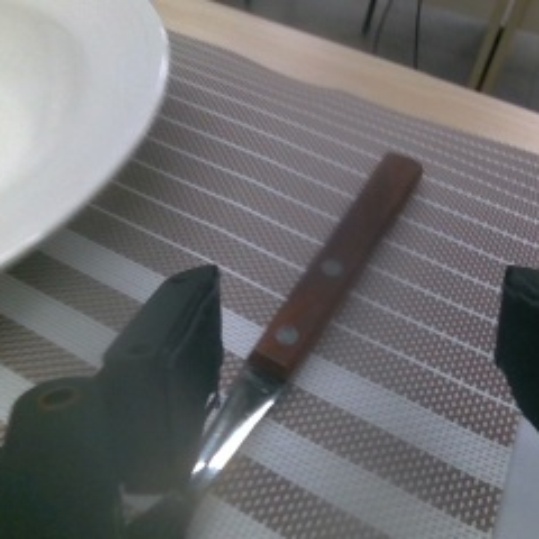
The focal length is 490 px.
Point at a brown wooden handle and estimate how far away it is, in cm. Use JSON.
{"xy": [290, 333], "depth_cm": 13.4}
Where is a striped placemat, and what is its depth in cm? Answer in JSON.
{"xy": [373, 454], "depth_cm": 12.3}
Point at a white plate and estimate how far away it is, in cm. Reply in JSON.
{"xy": [3, 90], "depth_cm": 18.4}
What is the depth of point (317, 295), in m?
0.14
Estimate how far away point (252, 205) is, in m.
0.17
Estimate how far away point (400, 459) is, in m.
0.12
